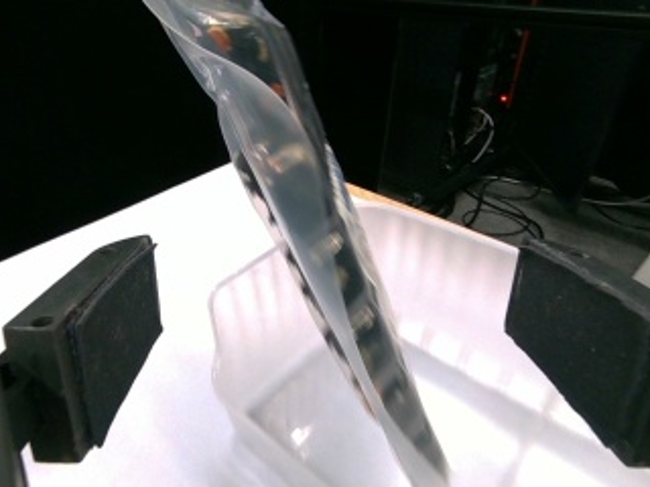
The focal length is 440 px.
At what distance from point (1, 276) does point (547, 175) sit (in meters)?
1.721

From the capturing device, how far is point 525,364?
0.254 meters

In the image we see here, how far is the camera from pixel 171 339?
0.307 meters

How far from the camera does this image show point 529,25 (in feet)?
2.959

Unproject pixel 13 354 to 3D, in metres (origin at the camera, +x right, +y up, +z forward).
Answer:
(-0.046, -0.016, 0.061)

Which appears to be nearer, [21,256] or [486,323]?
[486,323]

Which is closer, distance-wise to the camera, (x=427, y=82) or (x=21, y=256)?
(x=21, y=256)

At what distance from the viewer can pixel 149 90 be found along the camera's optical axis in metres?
1.113

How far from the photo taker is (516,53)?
1765 mm

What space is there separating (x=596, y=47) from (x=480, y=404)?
153.4cm

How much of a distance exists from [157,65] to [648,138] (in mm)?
1687

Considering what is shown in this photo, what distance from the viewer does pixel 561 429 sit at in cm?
24.9

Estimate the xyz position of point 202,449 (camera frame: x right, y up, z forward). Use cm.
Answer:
(-6.8, -11.4, 24.0)

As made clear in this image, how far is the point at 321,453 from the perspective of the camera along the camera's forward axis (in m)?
0.238

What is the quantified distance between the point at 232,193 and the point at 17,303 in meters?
0.230

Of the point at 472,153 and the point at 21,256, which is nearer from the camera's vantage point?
the point at 21,256

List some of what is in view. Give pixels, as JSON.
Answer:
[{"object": "bag", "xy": [311, 234]}]

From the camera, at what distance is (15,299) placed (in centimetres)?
34.8
